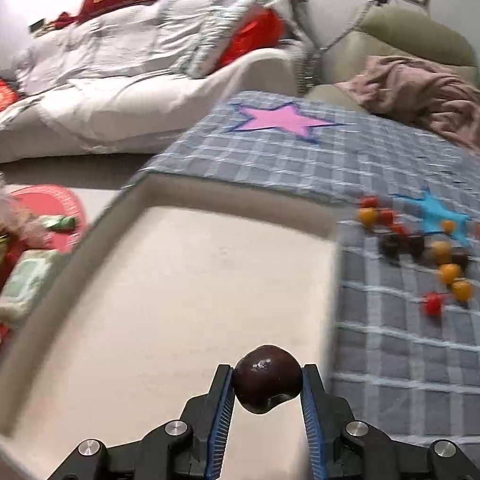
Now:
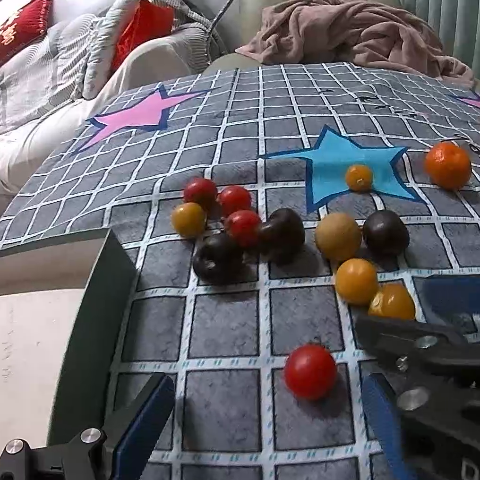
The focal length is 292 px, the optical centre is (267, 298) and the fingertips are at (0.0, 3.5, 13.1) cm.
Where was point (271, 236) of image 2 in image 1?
[413, 243]
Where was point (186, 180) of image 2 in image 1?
[353, 192]
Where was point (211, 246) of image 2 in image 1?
[392, 237]
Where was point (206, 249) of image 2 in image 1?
[391, 238]
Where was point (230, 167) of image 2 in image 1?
[380, 195]
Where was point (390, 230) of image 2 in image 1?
[462, 258]
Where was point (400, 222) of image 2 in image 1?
[466, 256]
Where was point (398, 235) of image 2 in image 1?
[464, 261]
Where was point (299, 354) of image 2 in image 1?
[430, 299]
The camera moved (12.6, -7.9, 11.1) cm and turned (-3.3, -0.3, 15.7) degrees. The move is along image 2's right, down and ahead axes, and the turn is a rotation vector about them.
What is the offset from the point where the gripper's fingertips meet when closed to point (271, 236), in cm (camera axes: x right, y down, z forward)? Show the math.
Same point in image 1: (413, 243)
Lens distortion: too large to triangulate
Depth by eye ≈ 14.5 cm
Right of the camera = (x - centre x) · depth / focal length = (271 - 267) · 14.5 / 292 = 0.2 cm
Down from the camera = (y - centre y) · depth / focal length = (236 - 298) · 14.5 / 292 = -3.1 cm
From the fingertips = (right, down, depth) - fingertips = (0.2, -3.1, 14.5) - (0.0, 3.5, 13.1) = (0.2, -6.6, 1.4) cm
Between the fingers? no
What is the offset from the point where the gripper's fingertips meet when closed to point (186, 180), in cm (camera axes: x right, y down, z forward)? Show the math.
Same point in image 1: (353, 192)
Lens distortion: too large to triangulate
Depth by eye ≈ 19.9 cm
Right of the camera ≈ -6.0 cm
Down from the camera ≈ -8.8 cm
From the fingertips = (right, down, depth) - fingertips = (-6.0, -8.8, 19.9) - (0.0, 3.5, 13.1) = (-6.0, -12.3, 6.8) cm
Between the fingers? no
